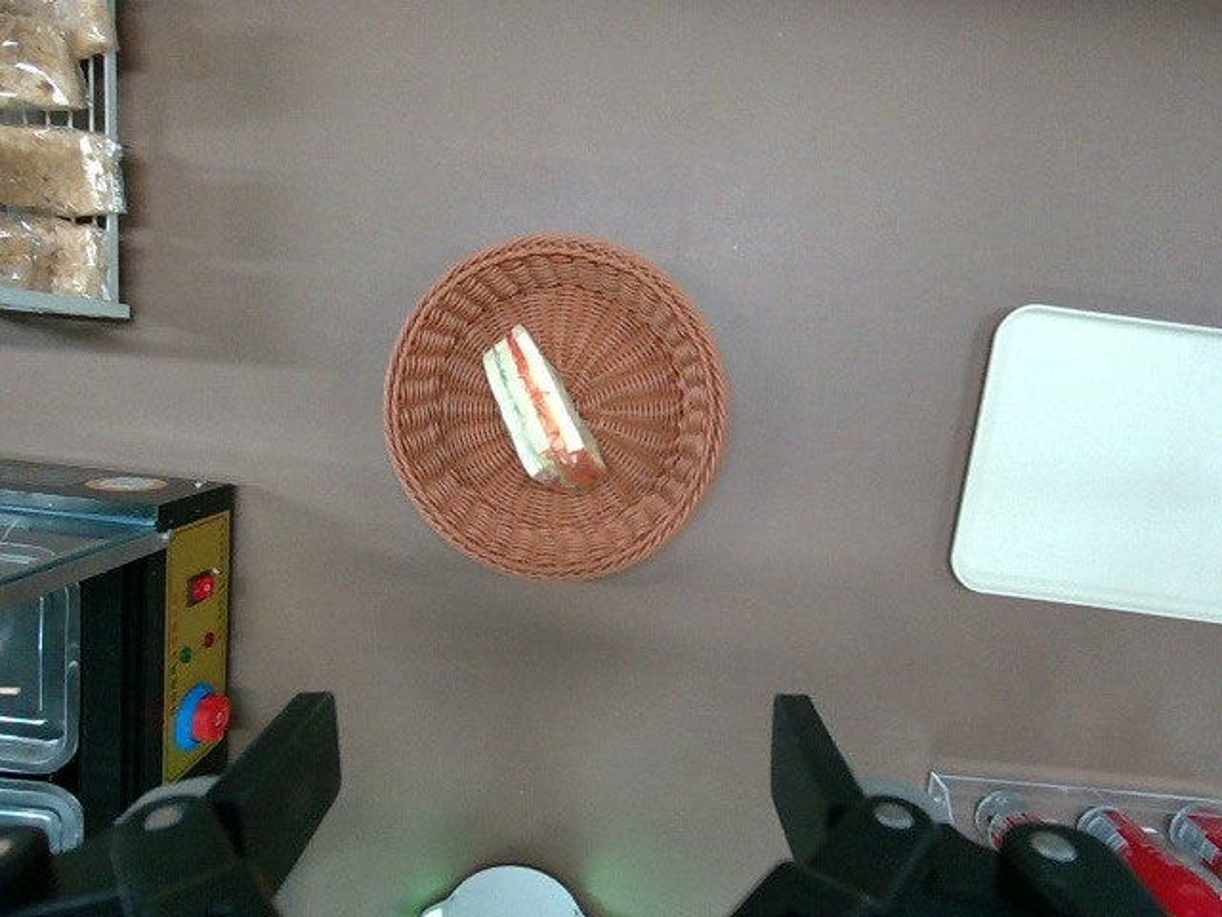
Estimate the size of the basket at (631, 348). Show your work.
Actual span ≈ 29.2 cm
Opposite edges: (555, 235), (555, 579)
Apparent span = 579 - 235 = 344 px
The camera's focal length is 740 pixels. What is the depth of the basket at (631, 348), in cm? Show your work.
Depth = focal length · actual span / apparent span = 740 · 29.2 / 344 = 62.8 cm
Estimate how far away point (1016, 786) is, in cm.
71.6
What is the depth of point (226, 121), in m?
0.66
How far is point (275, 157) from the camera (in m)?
0.66
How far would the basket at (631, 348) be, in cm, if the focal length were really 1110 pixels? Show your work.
Depth = focal length · actual span / apparent span = 1110 · 29.2 / 344 = 94.2 cm
